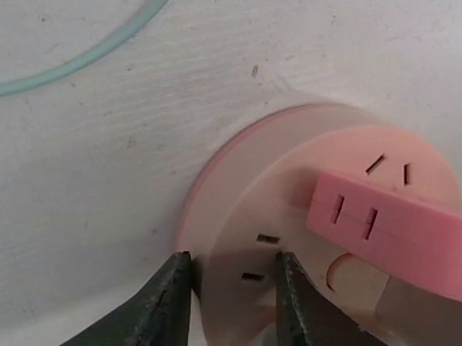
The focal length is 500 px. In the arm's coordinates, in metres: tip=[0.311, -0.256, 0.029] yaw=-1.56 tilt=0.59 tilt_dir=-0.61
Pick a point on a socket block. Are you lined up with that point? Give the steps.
Socket block: at (266, 185)
Spot straight below the gripper: (235, 258)
Gap right in the picture ≈ 0.009 m
Gap up in the picture ≈ 0.023 m
Picture right, in the arm's axes = (cos(yaw), sin(yaw)) = (cos(-1.56), sin(-1.56)) = (0.011, -1.000)
Picture up, in the arm's axes = (-sin(yaw), cos(yaw)) = (1.000, 0.011)
Move = gap right × picture right + gap up × picture up = 0.009 × (0.011, -1.000) + 0.023 × (1.000, 0.011) = (0.023, -0.009) m
Target = tip + move = (0.311, -0.256) + (0.023, -0.009) = (0.334, -0.265) m
Distance to move = √(0.023² + (-0.009)²) = 0.025 m
Lined up (within 0.02 m)? 0.025 ≥ 0.02, so no
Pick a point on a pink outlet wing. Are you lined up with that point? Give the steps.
Pink outlet wing: at (446, 236)
Spot straight below the gripper: (235, 258)
Gap right in the picture ≈ 0.025 m
Gap up in the picture ≈ 0.030 m
Picture right, in the arm's axes = (cos(yaw), sin(yaw)) = (cos(-1.56), sin(-1.56)) = (0.011, -1.000)
Picture up, in the arm's axes = (-sin(yaw), cos(yaw)) = (1.000, 0.011)
Move = gap right × picture right + gap up × picture up = 0.025 × (0.011, -1.000) + 0.030 × (1.000, 0.011) = (0.030, -0.025) m
Target = tip + move = (0.311, -0.256) + (0.030, -0.025) = (0.341, -0.281) m
Distance to move = √(0.030² + (-0.025)²) = 0.039 m
Lined up (within 0.02 m)? 0.039 ≥ 0.02, so no
